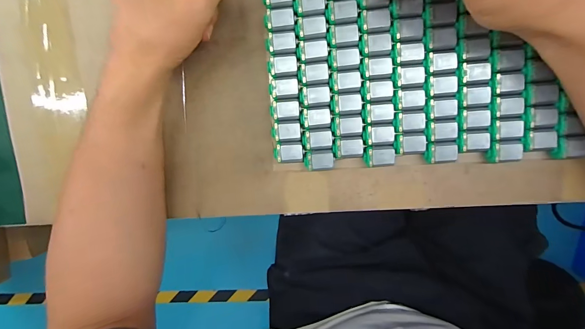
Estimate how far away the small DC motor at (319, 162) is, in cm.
29.1
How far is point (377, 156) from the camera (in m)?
0.278
